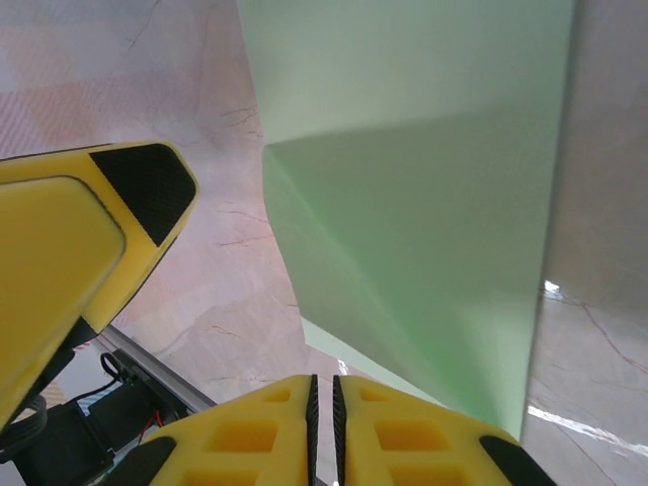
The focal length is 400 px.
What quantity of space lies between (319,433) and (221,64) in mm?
186

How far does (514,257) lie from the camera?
3.80 inches

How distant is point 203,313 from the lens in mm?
261

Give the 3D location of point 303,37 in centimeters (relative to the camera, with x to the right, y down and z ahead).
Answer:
(-0.5, -5.8, 11.2)

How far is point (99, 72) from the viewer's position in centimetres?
21.4

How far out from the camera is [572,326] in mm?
94

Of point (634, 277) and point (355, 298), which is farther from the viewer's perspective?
point (355, 298)

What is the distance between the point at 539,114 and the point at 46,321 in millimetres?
98

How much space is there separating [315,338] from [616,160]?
13.1 cm

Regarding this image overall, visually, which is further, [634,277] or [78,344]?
[78,344]

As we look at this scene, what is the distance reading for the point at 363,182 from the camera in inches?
4.69

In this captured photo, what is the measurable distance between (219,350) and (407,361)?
0.17 metres

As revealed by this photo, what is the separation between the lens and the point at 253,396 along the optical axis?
77 millimetres

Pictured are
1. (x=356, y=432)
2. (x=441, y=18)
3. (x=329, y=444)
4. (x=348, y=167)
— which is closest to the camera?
(x=356, y=432)

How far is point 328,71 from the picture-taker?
111 mm

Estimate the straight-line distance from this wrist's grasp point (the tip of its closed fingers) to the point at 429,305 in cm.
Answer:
4.7

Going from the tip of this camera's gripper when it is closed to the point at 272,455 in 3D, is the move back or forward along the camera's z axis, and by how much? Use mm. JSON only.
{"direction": "back", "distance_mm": 35}

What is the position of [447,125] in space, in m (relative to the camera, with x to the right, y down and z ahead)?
(0.030, -0.028, 0.094)

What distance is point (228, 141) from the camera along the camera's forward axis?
158 mm

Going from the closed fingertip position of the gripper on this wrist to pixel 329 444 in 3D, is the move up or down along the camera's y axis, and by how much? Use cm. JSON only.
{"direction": "down", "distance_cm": 7.3}

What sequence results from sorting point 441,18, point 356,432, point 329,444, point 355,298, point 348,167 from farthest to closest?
point 329,444 > point 355,298 > point 348,167 > point 441,18 > point 356,432

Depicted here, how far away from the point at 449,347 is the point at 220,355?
0.19 meters

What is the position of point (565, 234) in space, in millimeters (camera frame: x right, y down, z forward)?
(54, -2, 86)

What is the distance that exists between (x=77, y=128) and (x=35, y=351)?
268mm

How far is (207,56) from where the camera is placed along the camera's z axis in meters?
0.14

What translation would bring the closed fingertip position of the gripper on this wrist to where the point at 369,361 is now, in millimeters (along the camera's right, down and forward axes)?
(18, 11, 64)

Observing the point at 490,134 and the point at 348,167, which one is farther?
the point at 348,167
